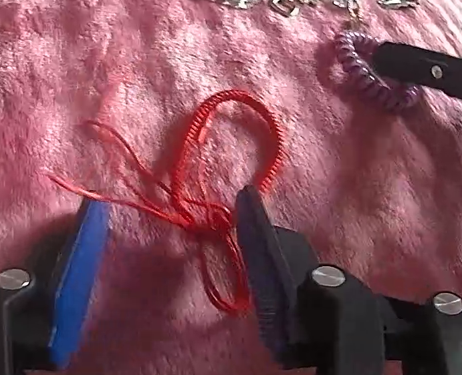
Taking depth into account, what's the distance between the coil at pixel (370, 72) and the spot at pixel (358, 263)?
=> Close to 9.9 centimetres.
Which one is more in the foreground, the coil at pixel (370, 72) or the spot at pixel (71, 114)?
=> The closer one is the spot at pixel (71, 114).
What is the Euclidean distance between the spot at pixel (71, 114) and the spot at pixel (160, 81)?
=> I get 3.8 centimetres.
the spot at pixel (418, 172) vs the spot at pixel (4, 30), which is further away
=> The spot at pixel (418, 172) sits farther back.
